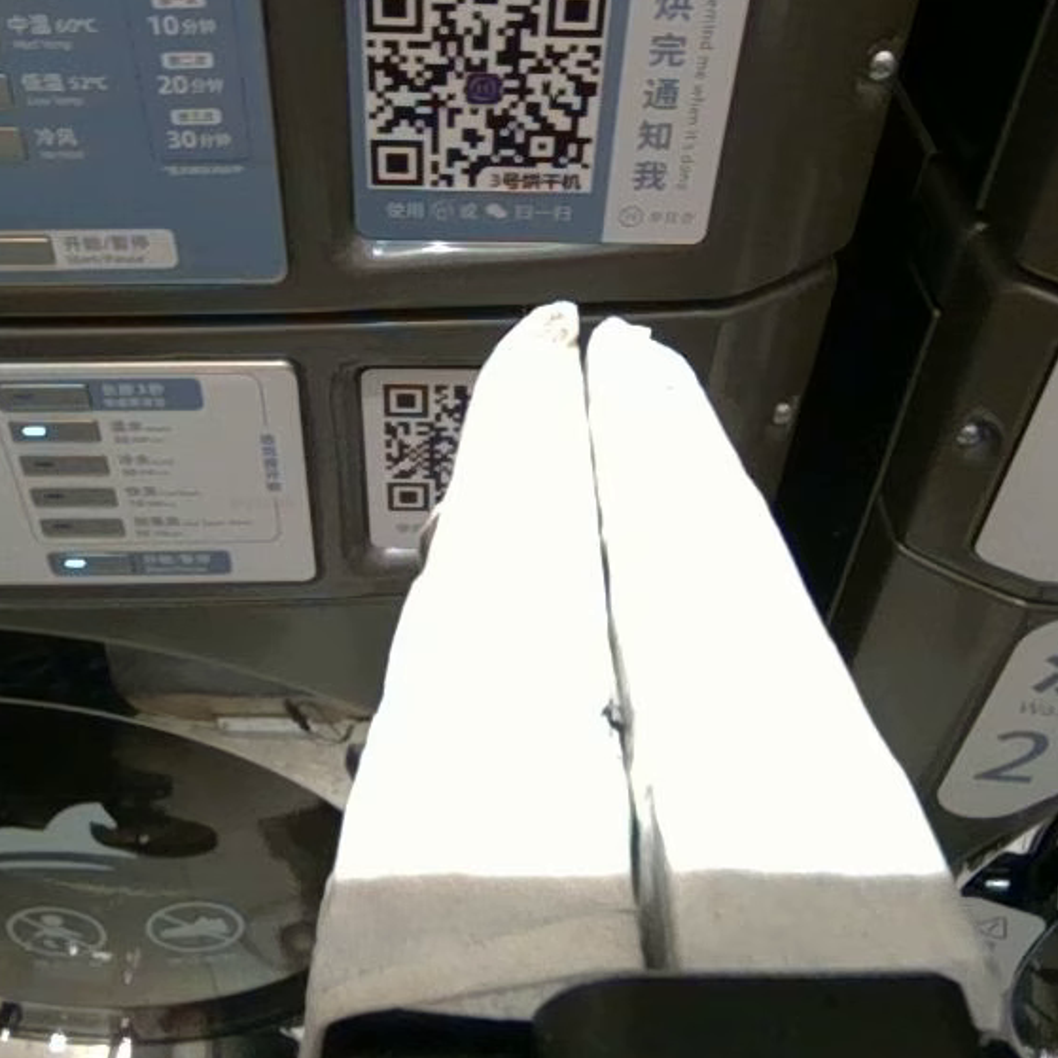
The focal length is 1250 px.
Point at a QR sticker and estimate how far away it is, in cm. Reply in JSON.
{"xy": [479, 40], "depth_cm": 31.5}
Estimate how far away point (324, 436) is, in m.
0.404
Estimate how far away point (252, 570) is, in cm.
44.7
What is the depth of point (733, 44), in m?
0.319
